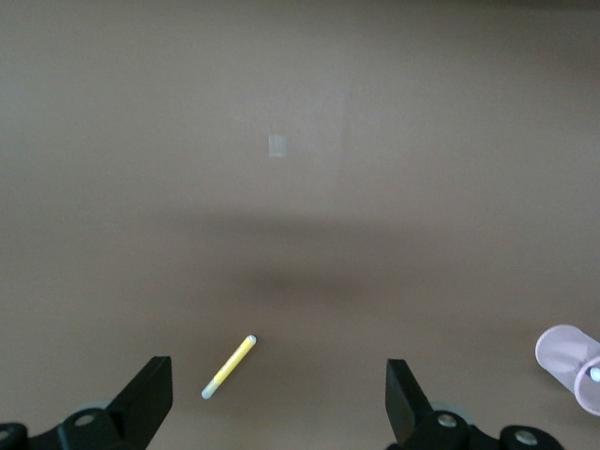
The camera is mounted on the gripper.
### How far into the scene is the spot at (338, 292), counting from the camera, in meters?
Approx. 0.558 meters.

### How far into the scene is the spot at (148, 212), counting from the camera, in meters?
Approx. 0.539 meters.

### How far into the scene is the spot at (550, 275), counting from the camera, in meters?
Approx. 0.549 meters.

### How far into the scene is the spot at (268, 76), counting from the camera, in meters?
Approx. 0.502 meters.

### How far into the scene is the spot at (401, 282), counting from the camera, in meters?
Approx. 0.554 meters.

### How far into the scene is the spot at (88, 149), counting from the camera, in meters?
Approx. 0.523 meters.

